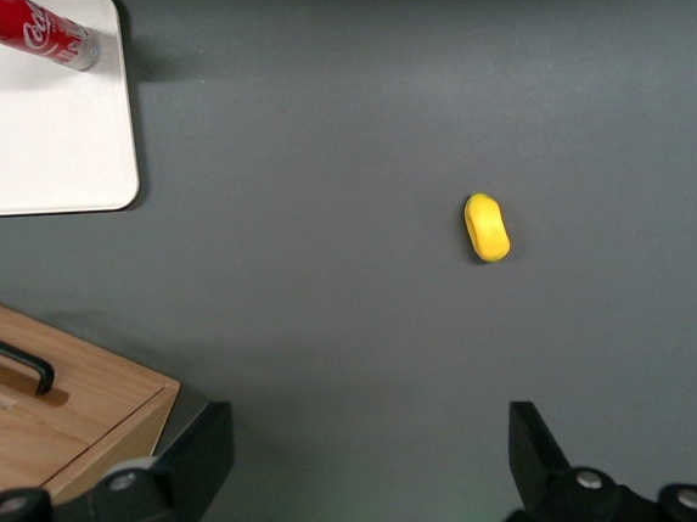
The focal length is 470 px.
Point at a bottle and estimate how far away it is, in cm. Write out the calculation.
Pixel: (46, 31)
Opposite edges: (37, 55), (52, 13)
Size in pixels = sqrt((52 - 37)**2 + (55 - 13)**2) = 45 px
True size ~ 4.8 cm
Distance from the camera = focal length * true size / size in pixels = 470 * 4.8 / 45 = 50.1 cm
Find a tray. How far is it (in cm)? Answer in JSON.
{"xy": [61, 140], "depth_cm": 58.3}
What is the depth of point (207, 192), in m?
0.60
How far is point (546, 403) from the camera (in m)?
0.64
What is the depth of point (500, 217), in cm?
56.6
